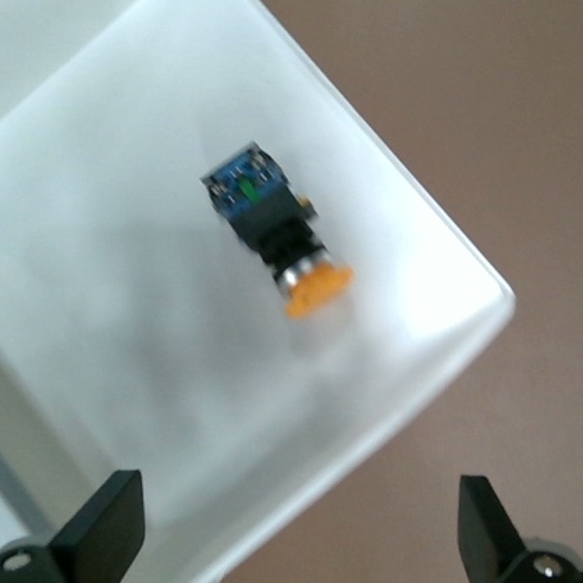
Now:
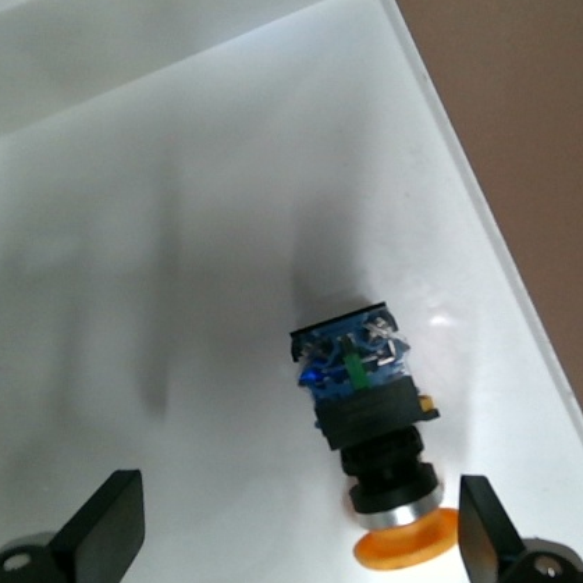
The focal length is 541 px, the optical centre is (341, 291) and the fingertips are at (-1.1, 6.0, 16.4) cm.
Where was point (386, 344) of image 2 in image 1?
[264, 169]
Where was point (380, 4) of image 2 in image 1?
out of view
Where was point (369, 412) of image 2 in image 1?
[264, 214]
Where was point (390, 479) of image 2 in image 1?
[291, 253]
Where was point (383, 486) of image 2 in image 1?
[286, 258]
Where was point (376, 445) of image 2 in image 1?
[276, 235]
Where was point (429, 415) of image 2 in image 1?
[304, 205]
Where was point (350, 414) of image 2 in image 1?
[252, 219]
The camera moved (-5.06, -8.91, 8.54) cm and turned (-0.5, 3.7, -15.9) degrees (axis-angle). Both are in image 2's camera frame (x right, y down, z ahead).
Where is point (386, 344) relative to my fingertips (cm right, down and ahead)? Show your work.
Match in image 1: (264, 169)
Lens distortion: small
Without the rotation = (264, 169) rotated by (0.5, -3.7, 15.9) degrees = (266, 141)
Parallax in y = 141 - 344 = -203 px
Pixels from centre = 141 - 291 = -150 px
Depth = (focal length · move down - pixels from centre · move ahead) / parallax = (541 · (-8.91) - (-150) · 8.54) / (-203) = (-4820.31 - (-1281)) / (-203) = -3539.31 / (-203) = 17.4 cm
Right of the camera = (x - centre x) · depth / focal length = (386 - 341) · 17.4 / 541 = 1.4 cm
Down from the camera = (y - centre y) · depth / focal length = (344 - 291) · 17.4 / 541 = 1.7 cm
From the fingertips = (right, down, depth) - fingertips = (1.4, 1.7, 17.4) - (-1.1, 6.0, 16.4) = (2.5, -4.3, 1.0) cm
Between the fingers? no
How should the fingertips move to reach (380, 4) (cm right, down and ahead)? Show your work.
Match in image 1: out of view, so can't triangulate
Depth ≈ 20.1 cm
Right of the camera = (x - centre x) · depth / focal length = (380 - 341) · 20.1 / 541 = 1.4 cm
Down from the camera = (y - centre y) · depth / focal length = (4 - 291) · 20.1 / 541 = -10.7 cm
From the fingertips = (right, down, depth) - fingertips = (1.4, -10.7, 20.1) - (-1.1, 6.0, 16.4) = (2.5, -16.7, 3.7) cm
Between the fingers? no
